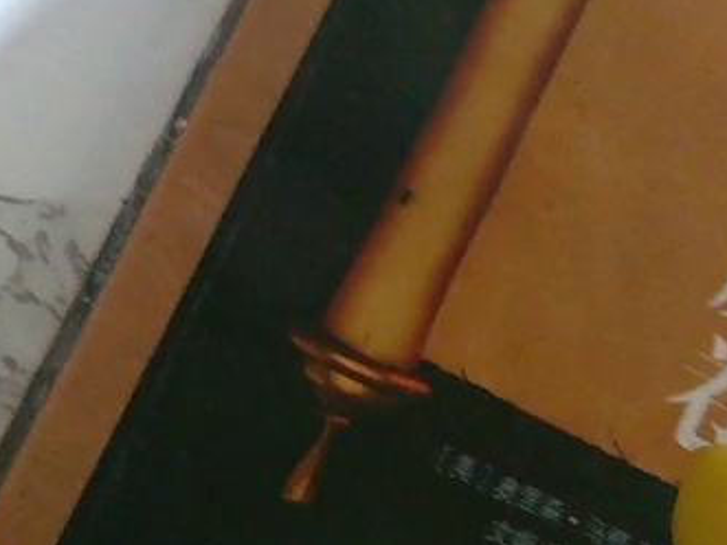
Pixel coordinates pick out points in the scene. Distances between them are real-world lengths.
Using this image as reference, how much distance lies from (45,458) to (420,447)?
41 millimetres

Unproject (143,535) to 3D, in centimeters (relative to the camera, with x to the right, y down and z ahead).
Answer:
(-2.3, 2.7, 8.9)

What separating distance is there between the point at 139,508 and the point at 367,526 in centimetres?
2.5

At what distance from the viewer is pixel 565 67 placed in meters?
0.099

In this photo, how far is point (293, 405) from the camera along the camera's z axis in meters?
0.093

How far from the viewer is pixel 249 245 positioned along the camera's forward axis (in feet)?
0.293

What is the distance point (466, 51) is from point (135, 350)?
0.157ft

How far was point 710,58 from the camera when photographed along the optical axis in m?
0.105

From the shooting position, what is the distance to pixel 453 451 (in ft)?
0.329

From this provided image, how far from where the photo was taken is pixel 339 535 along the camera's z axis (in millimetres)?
97

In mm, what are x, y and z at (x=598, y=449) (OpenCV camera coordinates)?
(27, 21, 107)

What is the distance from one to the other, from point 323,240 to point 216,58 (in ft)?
0.077

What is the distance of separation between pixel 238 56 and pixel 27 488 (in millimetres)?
49

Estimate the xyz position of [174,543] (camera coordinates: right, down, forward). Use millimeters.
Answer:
(-20, 28, 90)

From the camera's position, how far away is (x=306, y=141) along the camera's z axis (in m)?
0.090

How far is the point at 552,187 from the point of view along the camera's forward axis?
10.0 cm

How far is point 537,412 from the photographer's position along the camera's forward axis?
0.103m
